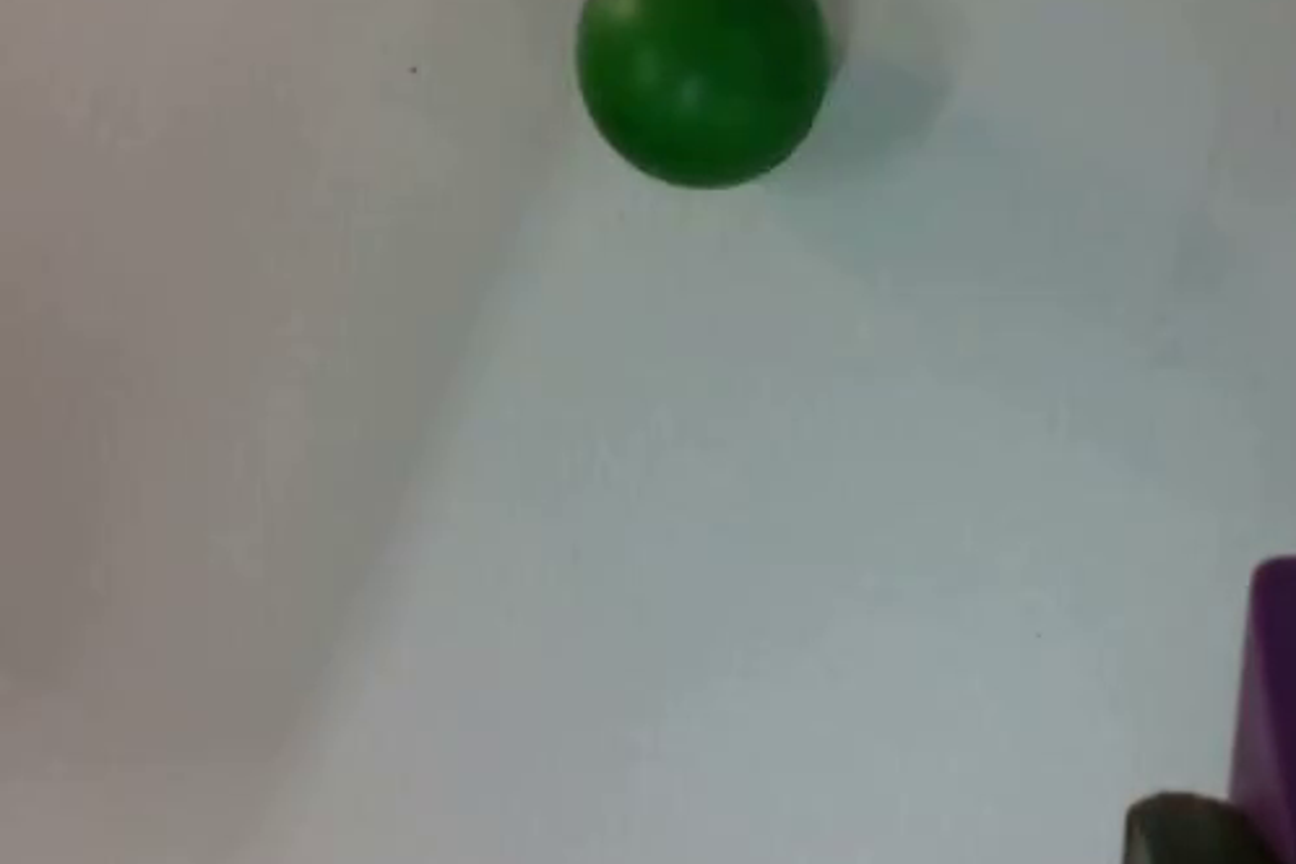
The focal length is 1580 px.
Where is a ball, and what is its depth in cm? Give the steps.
Position in the image: (703, 29)
Endpoints: (579, 54), (831, 54)
Span in pixels = 831 − 579 = 252 px
Real span ≈ 4.3 cm
Depth = focal length × real span ÷ span in pixels = 1580 × 4.3 ÷ 252 = 27.0 cm
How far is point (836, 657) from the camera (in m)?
0.321
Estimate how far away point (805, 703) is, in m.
0.324
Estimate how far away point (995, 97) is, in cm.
29.3
